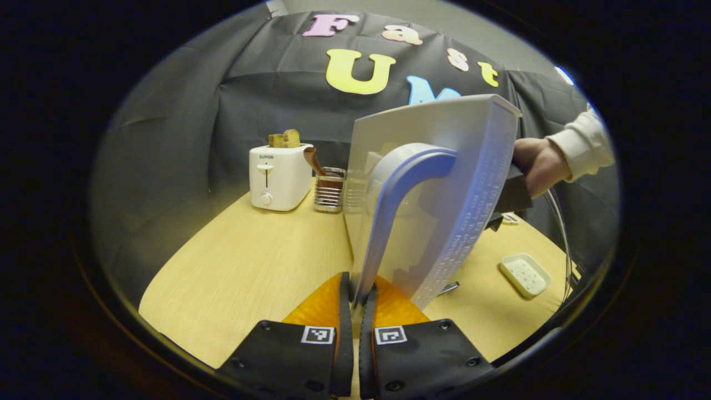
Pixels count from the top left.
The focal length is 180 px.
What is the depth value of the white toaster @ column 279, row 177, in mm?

392 mm.

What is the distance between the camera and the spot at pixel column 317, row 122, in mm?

738 mm.

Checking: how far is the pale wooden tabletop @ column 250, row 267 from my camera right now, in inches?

9.3 in.

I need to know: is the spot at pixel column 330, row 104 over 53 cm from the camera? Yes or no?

Yes.

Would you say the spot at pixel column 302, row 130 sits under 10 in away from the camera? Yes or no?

No.

